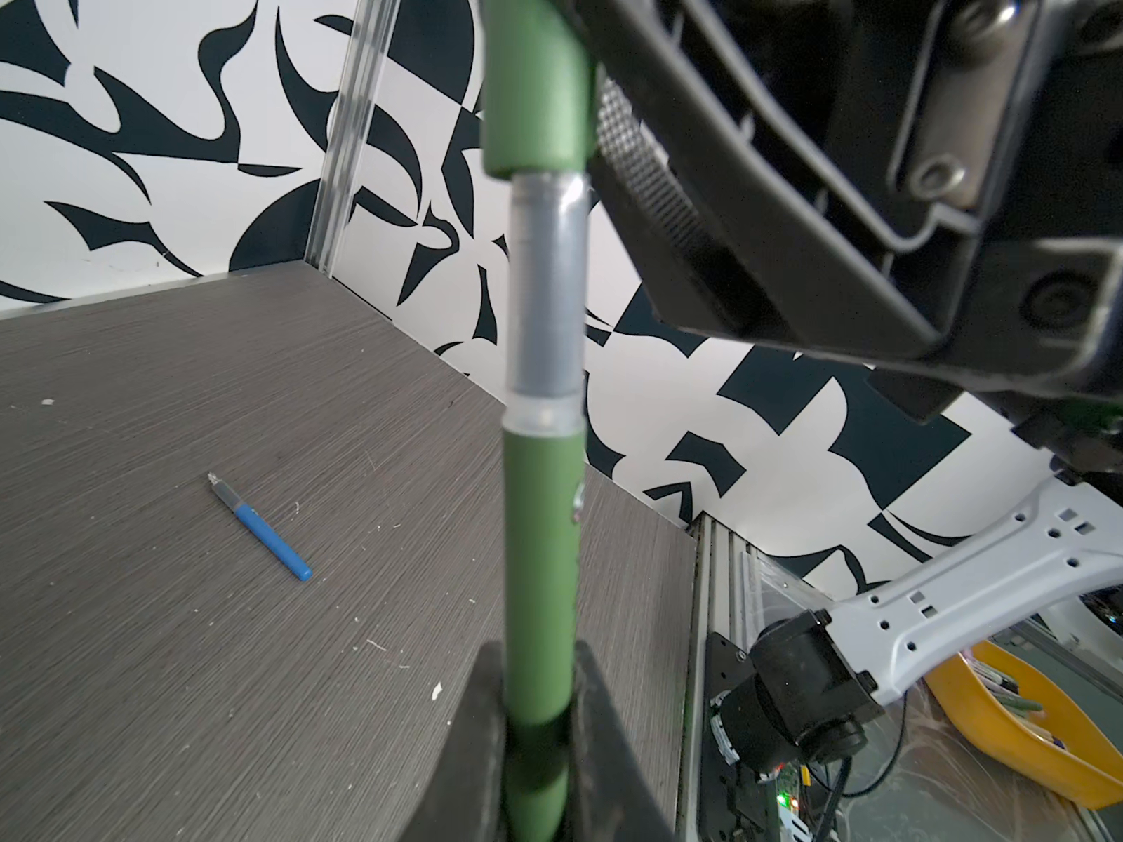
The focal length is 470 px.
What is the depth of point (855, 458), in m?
0.617
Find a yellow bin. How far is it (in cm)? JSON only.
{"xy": [1086, 773], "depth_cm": 55.1}
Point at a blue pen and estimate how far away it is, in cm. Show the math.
Position in the image: (226, 492)
Edges: (207, 475), (309, 578)
Span in pixels = sqrt((309 - 207)^2 + (578 - 475)^2) = 145 px
True span ≈ 12.3 cm
Depth = focal length * true span / span in pixels = 470 * 12.3 / 145 = 39.9 cm
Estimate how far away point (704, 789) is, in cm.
38.8
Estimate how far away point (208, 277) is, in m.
0.631
